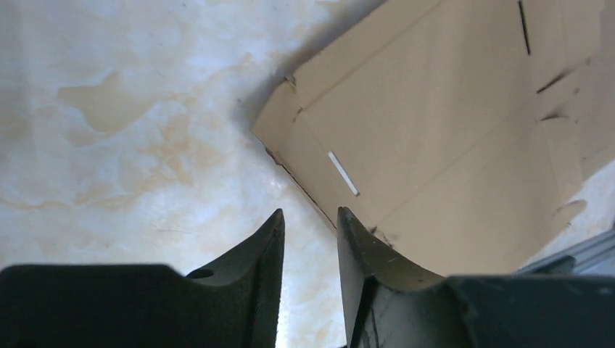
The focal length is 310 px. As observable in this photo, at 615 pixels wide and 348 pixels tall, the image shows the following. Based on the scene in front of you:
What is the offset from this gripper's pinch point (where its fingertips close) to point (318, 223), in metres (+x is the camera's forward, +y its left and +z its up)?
(0.101, -0.005, -0.020)

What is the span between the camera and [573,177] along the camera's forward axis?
0.378m

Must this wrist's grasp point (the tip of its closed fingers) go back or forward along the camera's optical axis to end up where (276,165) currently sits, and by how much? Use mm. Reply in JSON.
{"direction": "forward", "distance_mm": 69}

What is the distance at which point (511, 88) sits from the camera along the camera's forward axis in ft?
0.934

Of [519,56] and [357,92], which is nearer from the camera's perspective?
[357,92]

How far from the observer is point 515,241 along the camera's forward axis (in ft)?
1.220

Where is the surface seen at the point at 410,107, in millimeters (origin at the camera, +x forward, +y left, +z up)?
(250, -78, 53)

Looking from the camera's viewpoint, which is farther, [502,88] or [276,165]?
[502,88]

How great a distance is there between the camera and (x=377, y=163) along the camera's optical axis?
260 mm

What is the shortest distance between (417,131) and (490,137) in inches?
3.55

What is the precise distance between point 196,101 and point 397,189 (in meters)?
0.181

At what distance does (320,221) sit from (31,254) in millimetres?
178

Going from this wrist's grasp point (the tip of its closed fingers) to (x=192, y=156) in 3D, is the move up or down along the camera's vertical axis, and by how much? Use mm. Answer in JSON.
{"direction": "up", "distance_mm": 30}

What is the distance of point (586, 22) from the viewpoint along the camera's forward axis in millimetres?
291

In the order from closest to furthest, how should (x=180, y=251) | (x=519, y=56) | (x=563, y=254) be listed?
(x=180, y=251) < (x=519, y=56) < (x=563, y=254)

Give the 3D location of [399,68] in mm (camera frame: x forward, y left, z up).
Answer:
(233, -64, 79)

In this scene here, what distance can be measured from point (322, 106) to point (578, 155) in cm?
34.7

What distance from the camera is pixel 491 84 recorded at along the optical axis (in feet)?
0.893

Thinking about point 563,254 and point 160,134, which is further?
point 563,254

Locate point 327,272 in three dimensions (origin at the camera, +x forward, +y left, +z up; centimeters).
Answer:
(7.6, -0.4, -2.4)

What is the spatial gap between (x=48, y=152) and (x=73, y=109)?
25 millimetres

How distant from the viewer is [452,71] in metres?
0.252

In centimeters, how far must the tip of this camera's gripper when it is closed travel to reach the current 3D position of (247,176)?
7.8

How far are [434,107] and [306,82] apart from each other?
0.384 feet

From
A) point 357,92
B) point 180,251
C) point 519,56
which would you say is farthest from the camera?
point 519,56

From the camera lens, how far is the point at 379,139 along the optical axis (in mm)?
251

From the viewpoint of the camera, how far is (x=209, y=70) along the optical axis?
18.0cm
